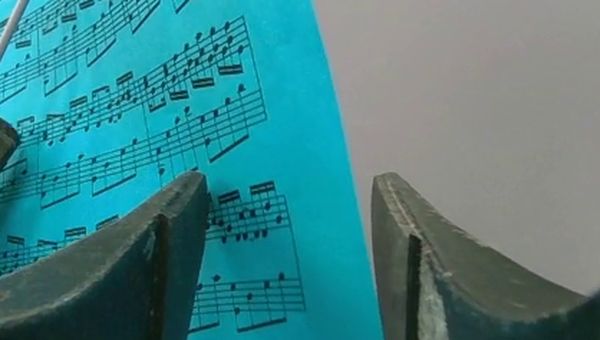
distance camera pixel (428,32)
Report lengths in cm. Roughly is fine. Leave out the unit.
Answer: 68
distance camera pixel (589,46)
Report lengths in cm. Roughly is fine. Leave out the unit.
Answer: 66
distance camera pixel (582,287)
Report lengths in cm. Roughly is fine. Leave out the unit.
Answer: 82
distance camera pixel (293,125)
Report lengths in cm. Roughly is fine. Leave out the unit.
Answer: 13
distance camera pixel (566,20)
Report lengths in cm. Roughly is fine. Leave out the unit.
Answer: 65
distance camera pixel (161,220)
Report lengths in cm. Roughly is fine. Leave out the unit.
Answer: 11
